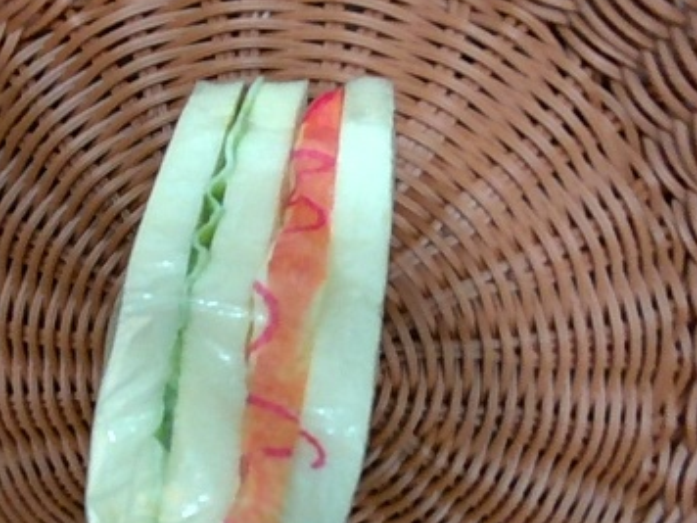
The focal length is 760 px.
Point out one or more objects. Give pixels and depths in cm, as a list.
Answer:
- basket (625, 316): 20.7 cm

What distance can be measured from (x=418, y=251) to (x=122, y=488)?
109 millimetres

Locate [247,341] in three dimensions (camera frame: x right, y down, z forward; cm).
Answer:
(-1.8, 1.4, 13.4)

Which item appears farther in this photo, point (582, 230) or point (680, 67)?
point (582, 230)

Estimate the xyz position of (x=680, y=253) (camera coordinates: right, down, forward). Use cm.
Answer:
(8.6, -0.2, 20.8)

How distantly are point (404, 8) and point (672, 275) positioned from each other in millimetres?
98

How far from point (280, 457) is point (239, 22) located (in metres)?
0.118

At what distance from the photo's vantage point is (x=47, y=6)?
0.626 ft

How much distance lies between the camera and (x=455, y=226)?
0.672 feet

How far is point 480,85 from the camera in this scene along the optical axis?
0.655 feet

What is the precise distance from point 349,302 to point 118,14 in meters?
0.107

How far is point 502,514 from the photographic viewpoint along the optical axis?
0.218 metres

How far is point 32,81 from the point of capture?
198 mm

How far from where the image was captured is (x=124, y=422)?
0.417ft

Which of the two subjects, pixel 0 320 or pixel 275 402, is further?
pixel 0 320

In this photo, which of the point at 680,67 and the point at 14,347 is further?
the point at 14,347

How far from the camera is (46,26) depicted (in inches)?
7.64

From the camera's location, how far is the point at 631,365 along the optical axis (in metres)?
0.208
